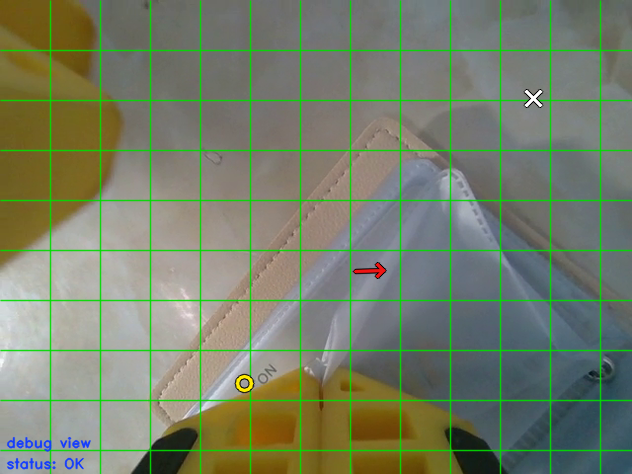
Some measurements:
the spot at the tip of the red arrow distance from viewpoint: 10.3 centimetres
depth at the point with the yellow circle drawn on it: 11.0 centimetres
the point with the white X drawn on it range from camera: 10.2 centimetres
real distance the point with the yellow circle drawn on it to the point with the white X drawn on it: 11.1 centimetres
